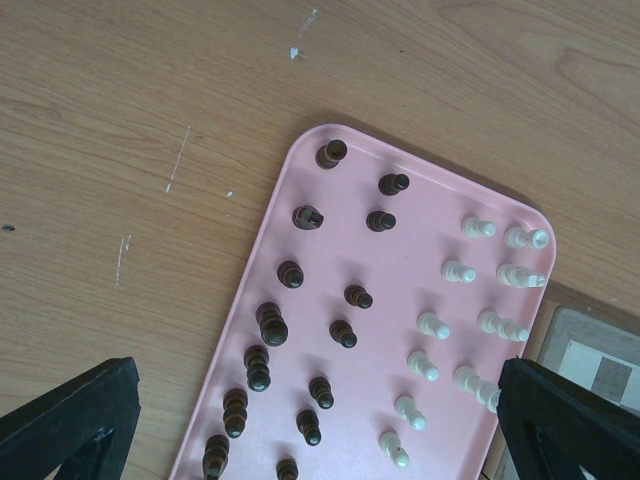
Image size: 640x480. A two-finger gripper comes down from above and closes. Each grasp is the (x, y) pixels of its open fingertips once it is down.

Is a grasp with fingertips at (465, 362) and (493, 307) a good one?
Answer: No

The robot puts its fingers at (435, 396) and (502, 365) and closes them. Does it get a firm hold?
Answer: Yes

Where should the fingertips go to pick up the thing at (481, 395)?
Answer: [[440, 366], [495, 395]]

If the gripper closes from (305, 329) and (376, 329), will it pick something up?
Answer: Yes

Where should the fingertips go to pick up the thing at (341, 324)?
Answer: [[340, 352], [342, 311]]

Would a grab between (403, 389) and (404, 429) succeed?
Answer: Yes

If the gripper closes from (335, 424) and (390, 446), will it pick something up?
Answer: No

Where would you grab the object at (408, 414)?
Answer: [[408, 429], [409, 387]]

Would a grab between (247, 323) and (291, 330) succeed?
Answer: Yes

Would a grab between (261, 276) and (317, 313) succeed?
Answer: No

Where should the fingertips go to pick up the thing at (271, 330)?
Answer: [[244, 300], [299, 337]]

